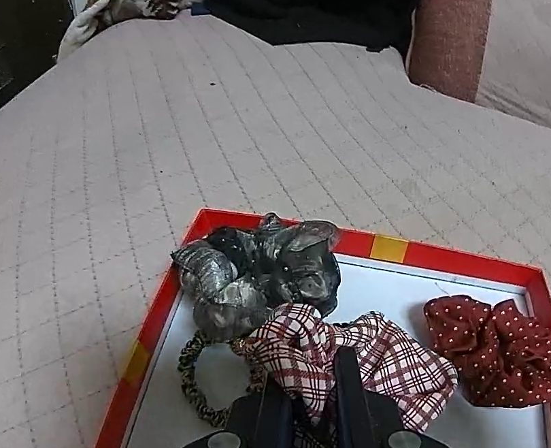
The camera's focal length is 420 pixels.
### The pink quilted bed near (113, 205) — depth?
35.3 cm.

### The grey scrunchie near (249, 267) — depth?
24.4 cm.

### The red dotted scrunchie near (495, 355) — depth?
21.8 cm.

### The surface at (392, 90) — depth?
51.9 cm.

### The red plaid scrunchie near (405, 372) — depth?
12.2 cm.

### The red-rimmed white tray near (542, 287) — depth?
26.2 cm.

